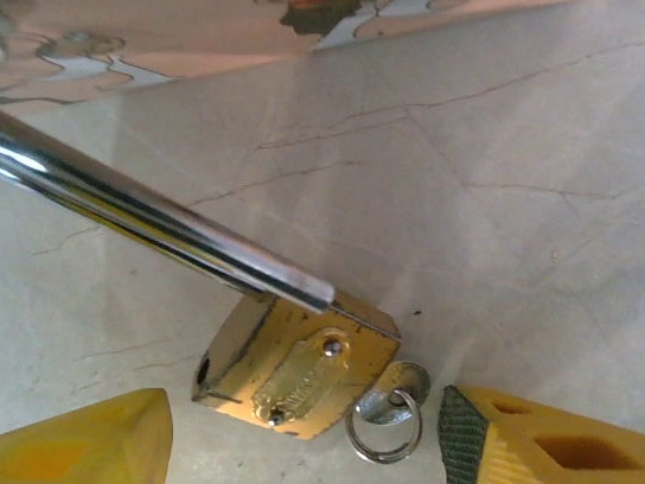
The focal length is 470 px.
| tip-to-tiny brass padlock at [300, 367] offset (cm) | left by 0, up by 2, back by 1 |
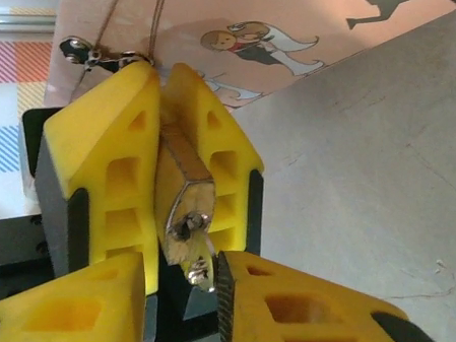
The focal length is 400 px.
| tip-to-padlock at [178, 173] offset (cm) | left by 0, up by 2, forward by 2 |
